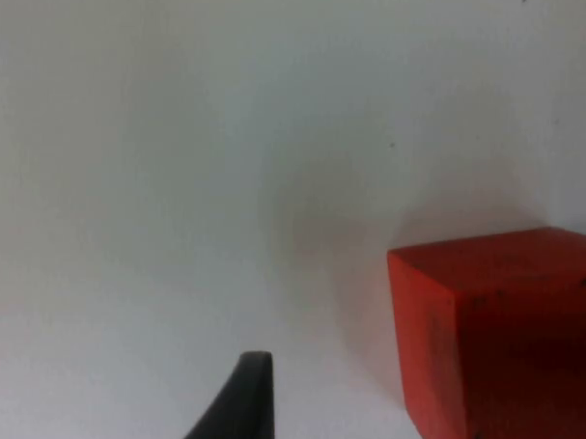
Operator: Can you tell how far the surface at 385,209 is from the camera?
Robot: ~168 millimetres
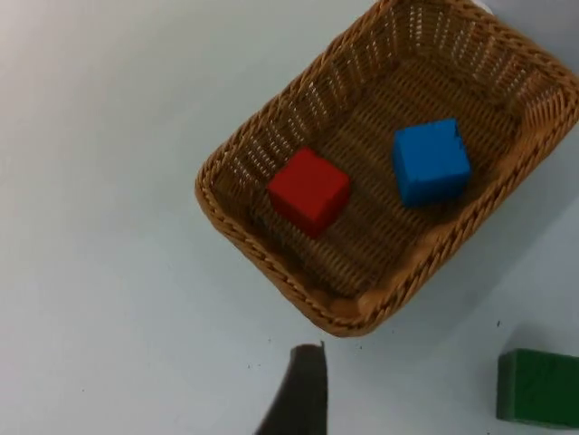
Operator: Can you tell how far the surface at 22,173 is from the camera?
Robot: ~543 millimetres
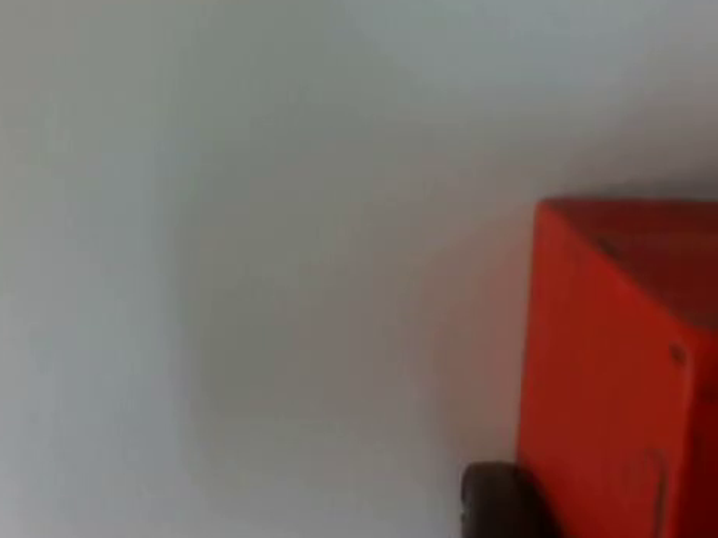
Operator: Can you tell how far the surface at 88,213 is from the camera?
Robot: ~115 millimetres
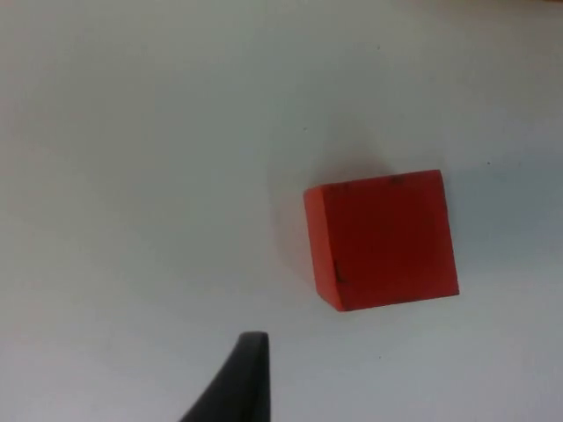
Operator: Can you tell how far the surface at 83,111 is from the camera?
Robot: ~247 millimetres
